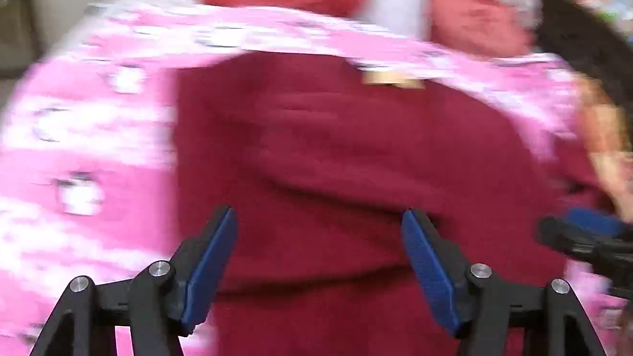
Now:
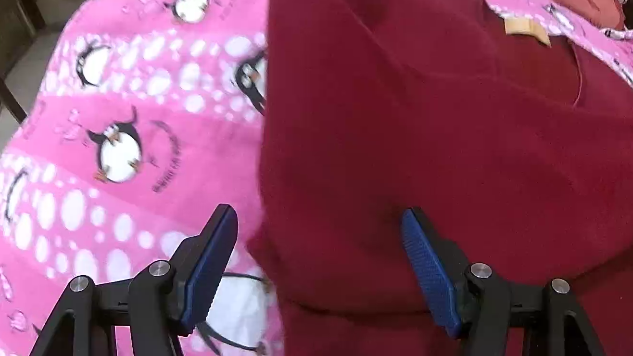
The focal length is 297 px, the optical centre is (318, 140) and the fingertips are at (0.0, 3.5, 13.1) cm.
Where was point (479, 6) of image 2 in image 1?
[343, 66]
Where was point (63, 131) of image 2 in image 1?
[30, 177]
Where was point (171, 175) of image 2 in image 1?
[126, 210]
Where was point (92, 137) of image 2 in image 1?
[56, 182]
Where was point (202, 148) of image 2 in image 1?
[148, 191]
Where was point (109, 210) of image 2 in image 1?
[80, 237]
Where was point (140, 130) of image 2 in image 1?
[97, 178]
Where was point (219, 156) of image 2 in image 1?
[162, 196]
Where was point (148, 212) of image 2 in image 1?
[111, 238]
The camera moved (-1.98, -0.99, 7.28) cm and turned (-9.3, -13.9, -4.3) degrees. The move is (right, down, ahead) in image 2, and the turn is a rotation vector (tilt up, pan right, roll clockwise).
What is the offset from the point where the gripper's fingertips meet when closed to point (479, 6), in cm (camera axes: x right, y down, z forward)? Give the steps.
Match in image 1: (343, 66)
Lens distortion: too large to triangulate
Depth by eye ≈ 19.3 cm
Right of the camera ≈ 12.8 cm
Down from the camera ≈ -10.6 cm
From the fingertips = (right, down, depth) - fingertips = (12.8, -10.6, 19.3) - (0.0, 3.5, 13.1) = (12.8, -14.1, 6.2) cm
Between the fingers? no
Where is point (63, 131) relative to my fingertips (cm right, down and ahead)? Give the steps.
Match in image 1: (30, 177)
Lens distortion: too large to triangulate
Depth by eye ≈ 15.7 cm
Right of the camera ≈ -18.7 cm
Down from the camera ≈ -0.6 cm
From the fingertips = (right, down, depth) - fingertips = (-18.7, -0.6, 15.7) - (0.0, 3.5, 13.1) = (-18.7, -4.1, 2.6) cm
Between the fingers? no
